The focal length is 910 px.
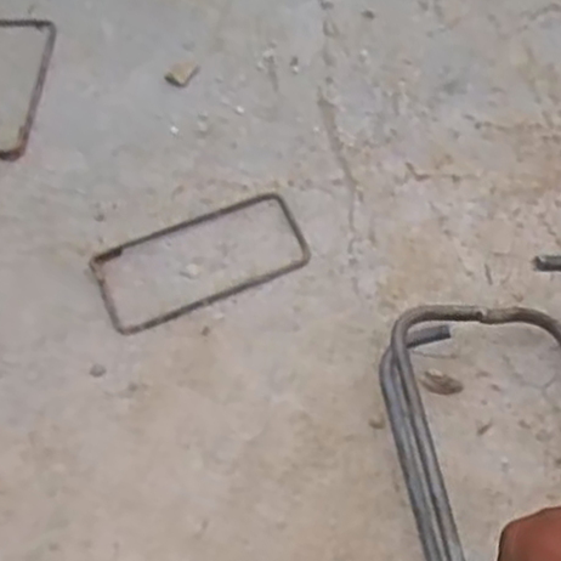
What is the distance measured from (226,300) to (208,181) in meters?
0.104

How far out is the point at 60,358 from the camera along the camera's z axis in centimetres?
62.3

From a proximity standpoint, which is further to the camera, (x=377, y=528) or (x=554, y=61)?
(x=554, y=61)

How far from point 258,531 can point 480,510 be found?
0.448 ft

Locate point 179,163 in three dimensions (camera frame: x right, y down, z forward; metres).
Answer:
(-0.078, -0.090, 0.707)

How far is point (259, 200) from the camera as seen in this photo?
2.245ft

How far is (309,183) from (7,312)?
23.6cm

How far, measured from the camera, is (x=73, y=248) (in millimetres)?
672

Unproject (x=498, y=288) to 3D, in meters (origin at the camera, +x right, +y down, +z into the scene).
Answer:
(0.154, 0.006, 0.641)

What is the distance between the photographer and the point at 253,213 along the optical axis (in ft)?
2.227

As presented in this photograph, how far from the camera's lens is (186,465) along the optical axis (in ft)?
1.909

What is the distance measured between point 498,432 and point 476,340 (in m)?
0.066

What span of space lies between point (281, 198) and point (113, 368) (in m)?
0.177

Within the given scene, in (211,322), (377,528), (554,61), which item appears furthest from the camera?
(554,61)

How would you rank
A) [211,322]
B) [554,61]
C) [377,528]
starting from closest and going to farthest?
[377,528] < [211,322] < [554,61]

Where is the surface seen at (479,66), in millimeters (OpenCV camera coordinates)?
(166, -179, 753)

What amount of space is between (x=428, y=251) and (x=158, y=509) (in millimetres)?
259

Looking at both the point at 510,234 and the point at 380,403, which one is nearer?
the point at 380,403

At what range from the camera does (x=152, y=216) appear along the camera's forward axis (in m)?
0.683

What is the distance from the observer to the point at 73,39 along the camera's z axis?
30.91 inches

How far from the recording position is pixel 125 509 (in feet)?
1.870

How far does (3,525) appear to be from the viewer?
0.568 m

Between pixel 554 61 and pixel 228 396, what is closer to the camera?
pixel 228 396
